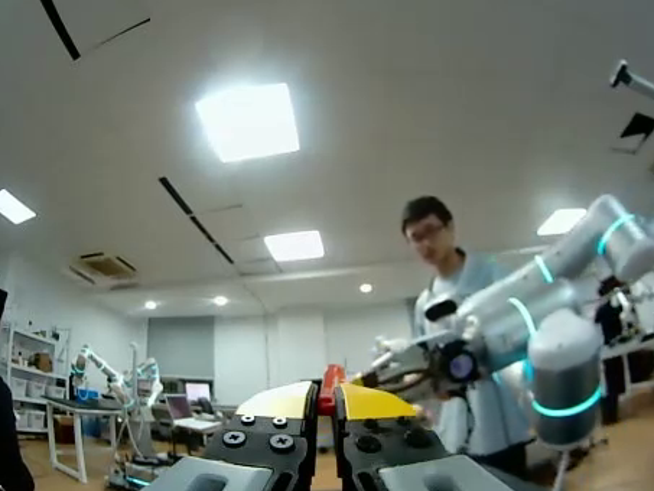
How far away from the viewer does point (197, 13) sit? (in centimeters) 111.7cm
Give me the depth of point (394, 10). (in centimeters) 121.2cm
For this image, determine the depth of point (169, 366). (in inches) 197.1in
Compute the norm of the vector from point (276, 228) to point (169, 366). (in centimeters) 401.1cm
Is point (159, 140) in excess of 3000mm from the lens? nope
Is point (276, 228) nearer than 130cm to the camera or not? nope
